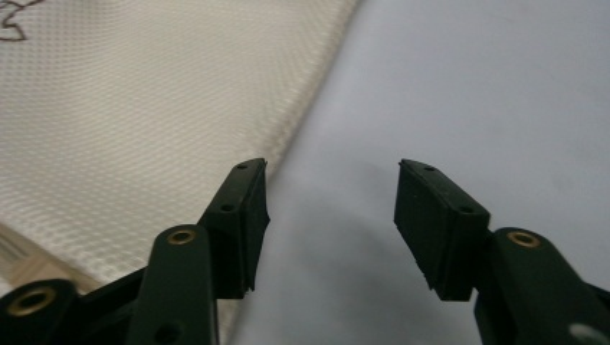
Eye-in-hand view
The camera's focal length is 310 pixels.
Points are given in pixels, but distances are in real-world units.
Please estimate how far pixel column 253, row 209 lies from pixel column 462, row 252.
5.0 centimeters
Please estimate how far pixel column 396, row 312 lies from pixel column 404, row 268.
1.6 centimeters
Please estimate how far pixel column 35, row 150 lies from pixel column 110, row 125.
3.7 centimeters
